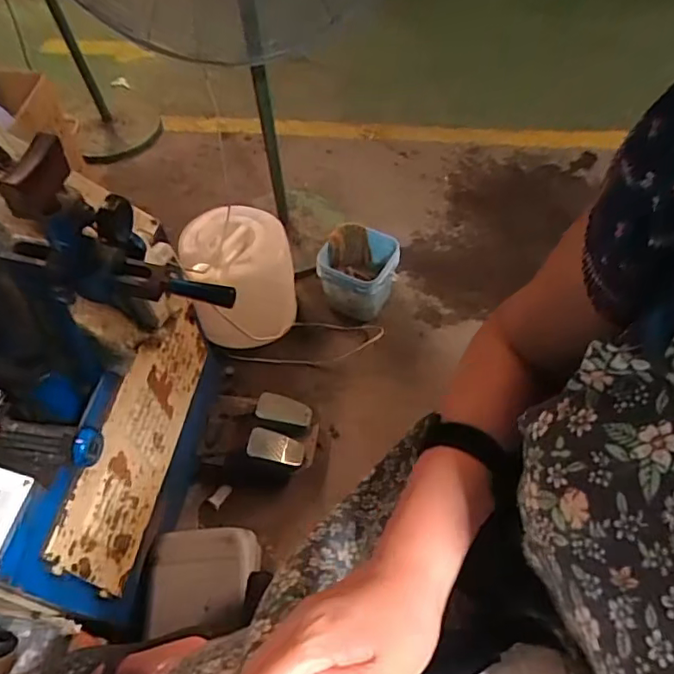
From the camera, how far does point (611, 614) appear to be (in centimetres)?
25.0

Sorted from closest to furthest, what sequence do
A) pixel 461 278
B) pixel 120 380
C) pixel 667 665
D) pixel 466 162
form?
pixel 667 665 < pixel 120 380 < pixel 461 278 < pixel 466 162

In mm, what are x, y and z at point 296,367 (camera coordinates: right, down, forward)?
(-121, 91, 1620)

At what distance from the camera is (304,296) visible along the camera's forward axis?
5.953 ft

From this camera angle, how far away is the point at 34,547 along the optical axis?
762 mm

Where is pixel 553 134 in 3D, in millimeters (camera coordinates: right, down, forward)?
(902, -841, 2273)

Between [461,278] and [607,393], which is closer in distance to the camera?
[607,393]

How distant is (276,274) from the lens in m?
1.548

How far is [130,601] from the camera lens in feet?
3.647

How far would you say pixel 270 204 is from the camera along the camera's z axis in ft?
6.547

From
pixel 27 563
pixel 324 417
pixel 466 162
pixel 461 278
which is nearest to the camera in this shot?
pixel 27 563

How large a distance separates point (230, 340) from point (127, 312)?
2.178 ft

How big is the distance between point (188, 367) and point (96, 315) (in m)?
0.378

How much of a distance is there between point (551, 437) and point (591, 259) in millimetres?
100

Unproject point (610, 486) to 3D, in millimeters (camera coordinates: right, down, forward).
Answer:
(126, 69, 251)

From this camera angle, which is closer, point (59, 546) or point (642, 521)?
point (642, 521)

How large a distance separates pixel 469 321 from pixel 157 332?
1045 millimetres

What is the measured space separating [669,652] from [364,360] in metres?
1.370

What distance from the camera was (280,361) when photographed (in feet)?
5.402

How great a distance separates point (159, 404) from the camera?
3.675 ft

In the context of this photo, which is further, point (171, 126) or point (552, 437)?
point (171, 126)

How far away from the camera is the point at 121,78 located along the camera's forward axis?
247.2 cm

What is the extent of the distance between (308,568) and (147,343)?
0.634m
